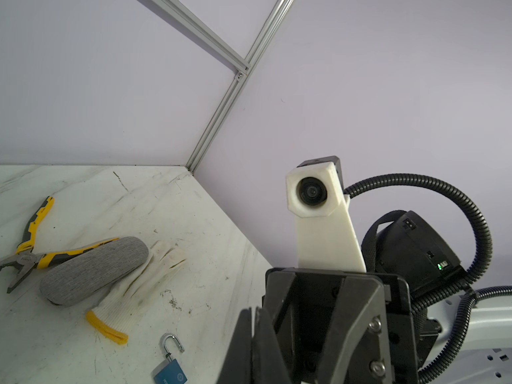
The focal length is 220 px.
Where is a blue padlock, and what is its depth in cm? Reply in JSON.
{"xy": [171, 377], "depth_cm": 32.6}
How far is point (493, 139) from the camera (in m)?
0.50
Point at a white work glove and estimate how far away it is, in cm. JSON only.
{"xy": [113, 317], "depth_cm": 34.0}
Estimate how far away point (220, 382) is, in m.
0.06
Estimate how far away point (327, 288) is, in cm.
15.4
